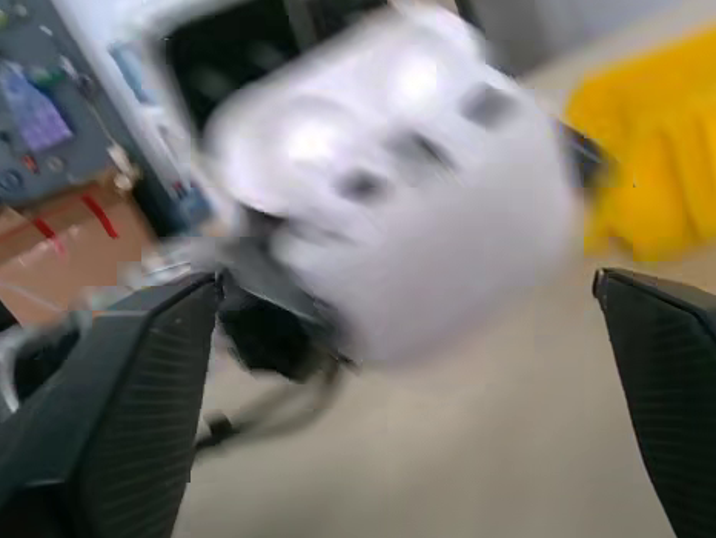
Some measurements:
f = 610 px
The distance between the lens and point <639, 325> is 88 mm.
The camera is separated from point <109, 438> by 62 mm.
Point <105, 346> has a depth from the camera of 72 mm.
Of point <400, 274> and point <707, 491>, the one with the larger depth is point <400, 274>.
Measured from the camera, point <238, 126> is 104 mm away.
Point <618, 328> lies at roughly 95 mm from the camera.
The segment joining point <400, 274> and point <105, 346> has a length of 45 mm.
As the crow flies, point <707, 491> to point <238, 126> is 86 mm.
